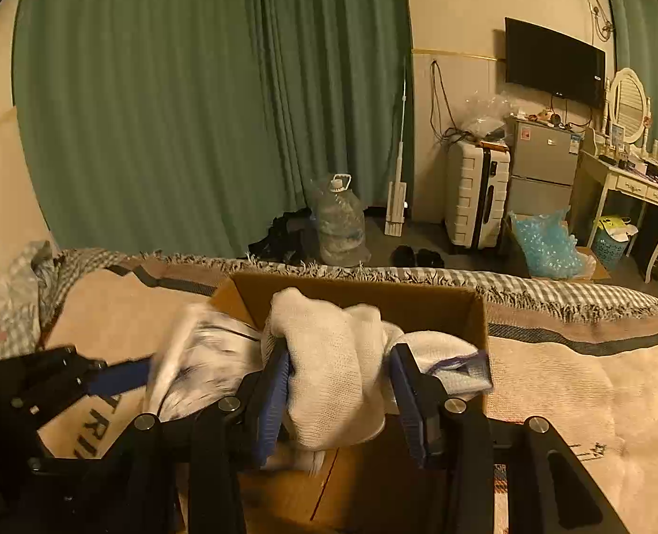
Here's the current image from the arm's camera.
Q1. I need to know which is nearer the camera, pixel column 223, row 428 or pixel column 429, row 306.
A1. pixel column 223, row 428

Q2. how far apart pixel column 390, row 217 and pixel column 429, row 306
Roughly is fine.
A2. roughly 1.6 meters

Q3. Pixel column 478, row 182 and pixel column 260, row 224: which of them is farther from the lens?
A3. pixel column 260, row 224

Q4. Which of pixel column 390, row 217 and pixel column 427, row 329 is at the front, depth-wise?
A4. pixel column 427, row 329

